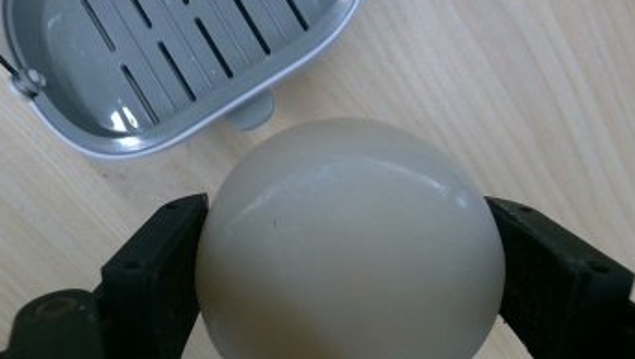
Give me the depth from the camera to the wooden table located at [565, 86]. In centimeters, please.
21.3
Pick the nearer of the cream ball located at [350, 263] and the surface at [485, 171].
cream ball located at [350, 263]
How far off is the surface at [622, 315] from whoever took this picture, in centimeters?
6.7
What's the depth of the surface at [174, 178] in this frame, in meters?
0.199
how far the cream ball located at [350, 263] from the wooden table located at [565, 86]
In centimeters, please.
19.5
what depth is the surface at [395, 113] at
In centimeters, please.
20.5
